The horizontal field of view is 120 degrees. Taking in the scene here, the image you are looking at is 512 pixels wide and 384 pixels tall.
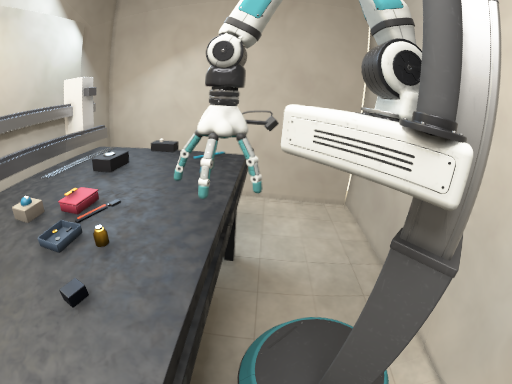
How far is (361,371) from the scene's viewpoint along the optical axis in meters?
0.412

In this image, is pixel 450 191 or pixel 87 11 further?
pixel 87 11

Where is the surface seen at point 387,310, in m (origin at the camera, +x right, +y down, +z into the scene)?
(0.235, 0.212, 0.357)

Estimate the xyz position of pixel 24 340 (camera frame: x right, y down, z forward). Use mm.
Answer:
(-403, 258, 228)

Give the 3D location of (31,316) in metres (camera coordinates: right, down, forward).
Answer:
(-0.425, 0.236, 0.278)

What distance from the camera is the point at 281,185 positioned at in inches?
106.91

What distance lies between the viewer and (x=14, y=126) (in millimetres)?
841

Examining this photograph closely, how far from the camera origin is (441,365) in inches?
30.24

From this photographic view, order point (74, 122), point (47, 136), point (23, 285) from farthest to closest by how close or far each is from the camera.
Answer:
point (47, 136)
point (74, 122)
point (23, 285)

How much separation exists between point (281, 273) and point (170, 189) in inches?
40.33

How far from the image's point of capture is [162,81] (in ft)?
7.671

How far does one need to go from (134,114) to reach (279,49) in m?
1.755

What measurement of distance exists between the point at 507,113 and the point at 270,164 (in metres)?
2.228

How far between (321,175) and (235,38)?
2396 millimetres

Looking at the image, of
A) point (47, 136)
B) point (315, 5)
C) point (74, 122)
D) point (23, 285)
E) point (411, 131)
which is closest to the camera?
point (411, 131)

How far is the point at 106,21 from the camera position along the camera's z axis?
1925mm

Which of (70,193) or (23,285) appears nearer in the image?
(23,285)

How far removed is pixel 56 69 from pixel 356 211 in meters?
3.220

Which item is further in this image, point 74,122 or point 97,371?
point 74,122

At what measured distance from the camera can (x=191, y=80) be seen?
2329mm

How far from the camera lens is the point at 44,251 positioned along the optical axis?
0.453 m

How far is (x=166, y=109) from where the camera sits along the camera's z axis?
8.054 feet

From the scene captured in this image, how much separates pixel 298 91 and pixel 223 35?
2.143 m
